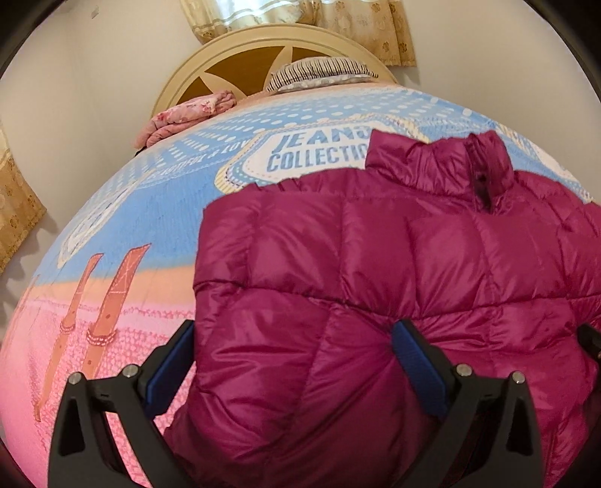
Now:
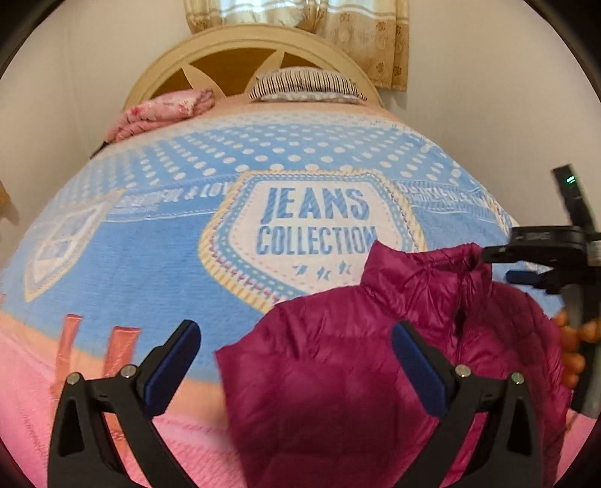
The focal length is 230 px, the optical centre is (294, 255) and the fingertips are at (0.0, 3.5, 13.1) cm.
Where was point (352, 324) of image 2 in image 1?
[353, 186]
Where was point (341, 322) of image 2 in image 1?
[341, 184]
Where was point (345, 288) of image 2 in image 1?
[347, 168]
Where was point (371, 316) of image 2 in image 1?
[375, 182]
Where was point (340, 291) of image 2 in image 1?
[341, 169]
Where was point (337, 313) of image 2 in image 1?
[336, 179]
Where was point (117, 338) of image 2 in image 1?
[129, 257]
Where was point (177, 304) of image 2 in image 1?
[190, 219]
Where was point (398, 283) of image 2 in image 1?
[401, 155]
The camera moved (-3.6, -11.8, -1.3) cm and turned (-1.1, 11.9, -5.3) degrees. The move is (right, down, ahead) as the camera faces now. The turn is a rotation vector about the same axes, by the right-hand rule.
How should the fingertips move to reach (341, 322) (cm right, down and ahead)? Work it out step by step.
Same point in image 1: (341, 184)
Lens distortion: small
With the camera's turn undone = (341, 184) rotated by (1.1, -11.9, 5.3) degrees = (299, 183)
Disparity in y = 183 − 322 = -139 px
Pixels from centre = 183 − 255 = -72 px
Depth = (focal length × move down − pixels from centre × move ahead) / disparity = (230 × (-11.8) − (-72) × (-1.3)) / (-139) = (-2714 − 93.6) / (-139) = -2807.6 / (-139) = 20.2 cm
Right of the camera ≈ 4.3 cm
Down from the camera ≈ 6.1 cm
From the fingertips = (right, down, depth) − fingertips = (4.3, 6.1, 20.2) − (0.0, 3.5, 13.1) = (4.3, 2.6, 7.1) cm
Would closing now pinch that exact spot? no
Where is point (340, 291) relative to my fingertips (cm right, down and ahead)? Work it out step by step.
Same point in image 1: (341, 169)
Lens distortion: small
With the camera's turn undone = (341, 169) rotated by (1.1, -11.9, 5.3) degrees = (301, 168)
Disparity in y = 168 − 291 = -123 px
Pixels from centre = 168 − 255 = -87 px
Depth = (focal length × move down − pixels from centre × move ahead) / disparity = (230 × (-11.8) − (-87) × (-1.3)) / (-123) = (-2714 − 113.1) / (-123) = -2827.1 / (-123) = 23.0 cm
Right of the camera = (x − centre x) × depth / focal length = (340 − 294) × 23.0 / 230 = 4.6 cm
Down from the camera = (y − centre y) × depth / focal length = (291 − 255) × 23.0 / 230 = 3.6 cm
From the fingertips = (right, down, depth) − fingertips = (4.6, 3.6, 23.0) − (0.0, 3.5, 13.1) = (4.6, 0.1, 9.9) cm
Would closing now pinch that exact spot? no
